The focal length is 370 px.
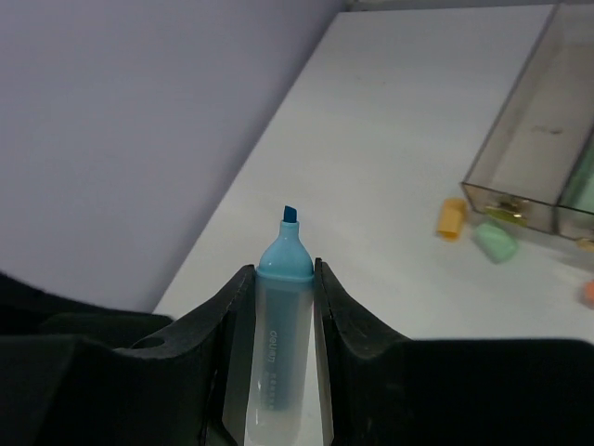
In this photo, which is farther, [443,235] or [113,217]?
[113,217]

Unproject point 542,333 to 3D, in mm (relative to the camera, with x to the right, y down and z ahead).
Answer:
(214, 94, 318)

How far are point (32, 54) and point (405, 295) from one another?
50.1 centimetres

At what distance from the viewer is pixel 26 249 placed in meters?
0.481

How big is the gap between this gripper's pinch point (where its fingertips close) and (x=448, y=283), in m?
0.282

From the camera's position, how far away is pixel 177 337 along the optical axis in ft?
0.255

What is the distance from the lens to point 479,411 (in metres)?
0.030

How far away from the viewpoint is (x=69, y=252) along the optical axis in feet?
1.702

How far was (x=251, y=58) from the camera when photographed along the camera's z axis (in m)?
0.605

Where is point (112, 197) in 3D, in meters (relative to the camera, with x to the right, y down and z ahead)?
(-0.272, -0.041, 0.534)

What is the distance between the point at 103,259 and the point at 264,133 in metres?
0.331

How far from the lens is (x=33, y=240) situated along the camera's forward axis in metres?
0.483

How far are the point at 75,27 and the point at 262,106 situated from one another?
0.983 ft

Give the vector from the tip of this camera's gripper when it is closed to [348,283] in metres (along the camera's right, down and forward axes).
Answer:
(0.065, 0.050, 0.290)

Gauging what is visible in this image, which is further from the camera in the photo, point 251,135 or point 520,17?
point 251,135

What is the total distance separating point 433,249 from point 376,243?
2.69 inches

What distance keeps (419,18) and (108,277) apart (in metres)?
0.625

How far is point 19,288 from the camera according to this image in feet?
0.703

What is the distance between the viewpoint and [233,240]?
0.578 m

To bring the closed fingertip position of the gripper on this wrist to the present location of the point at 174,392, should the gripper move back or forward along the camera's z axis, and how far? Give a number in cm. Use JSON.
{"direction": "back", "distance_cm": 9.8}

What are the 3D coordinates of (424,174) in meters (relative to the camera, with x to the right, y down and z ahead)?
(0.152, -0.062, 0.443)

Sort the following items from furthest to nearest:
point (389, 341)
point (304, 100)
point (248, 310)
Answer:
1. point (304, 100)
2. point (248, 310)
3. point (389, 341)

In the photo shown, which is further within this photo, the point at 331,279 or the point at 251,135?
the point at 251,135

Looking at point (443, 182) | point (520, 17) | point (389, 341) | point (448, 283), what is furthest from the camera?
point (520, 17)

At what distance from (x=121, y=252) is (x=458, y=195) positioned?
0.491 m

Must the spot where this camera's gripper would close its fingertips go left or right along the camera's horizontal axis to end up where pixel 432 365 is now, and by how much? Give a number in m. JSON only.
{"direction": "right", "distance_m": 0.017}

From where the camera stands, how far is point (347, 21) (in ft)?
2.113
